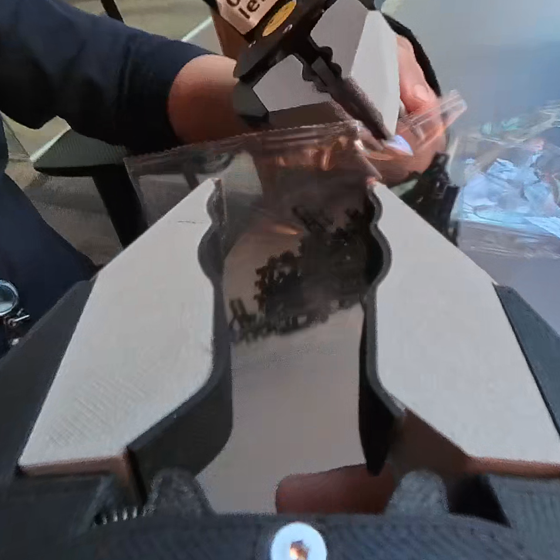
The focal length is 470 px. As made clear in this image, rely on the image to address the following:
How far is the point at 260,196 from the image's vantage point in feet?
0.449

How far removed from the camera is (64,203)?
1754mm

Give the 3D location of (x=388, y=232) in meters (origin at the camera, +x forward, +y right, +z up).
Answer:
(0.107, 0.025, 0.012)

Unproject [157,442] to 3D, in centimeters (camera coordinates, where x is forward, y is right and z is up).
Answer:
(6.8, -1.6, -2.2)

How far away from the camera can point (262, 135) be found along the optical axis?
13.2cm

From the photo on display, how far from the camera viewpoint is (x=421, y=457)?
70mm

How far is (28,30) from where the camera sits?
368mm

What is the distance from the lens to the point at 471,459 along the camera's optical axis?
0.214 ft

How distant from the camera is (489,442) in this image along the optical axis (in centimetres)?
6.7

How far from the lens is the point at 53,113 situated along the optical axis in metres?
0.422

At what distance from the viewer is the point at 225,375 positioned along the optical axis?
78mm
